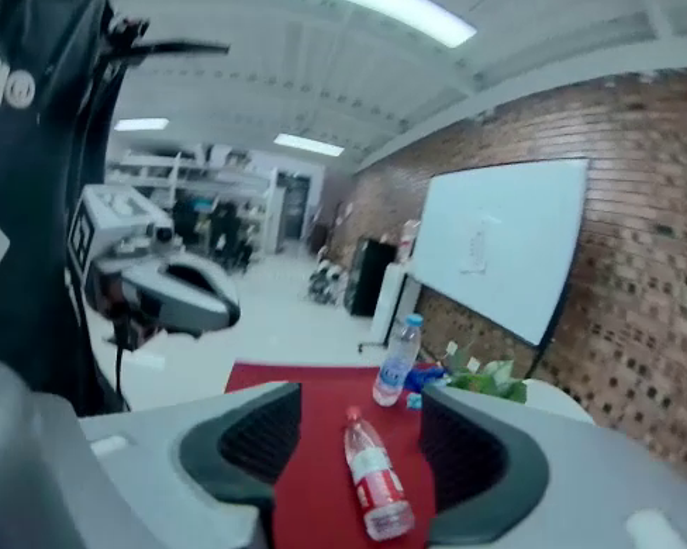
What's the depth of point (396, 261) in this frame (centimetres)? approximately 261.8 cm
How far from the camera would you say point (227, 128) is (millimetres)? approximately 3843 mm
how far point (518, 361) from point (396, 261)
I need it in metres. approximately 1.800 m
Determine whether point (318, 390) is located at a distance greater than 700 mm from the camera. nope
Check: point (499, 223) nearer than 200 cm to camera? yep
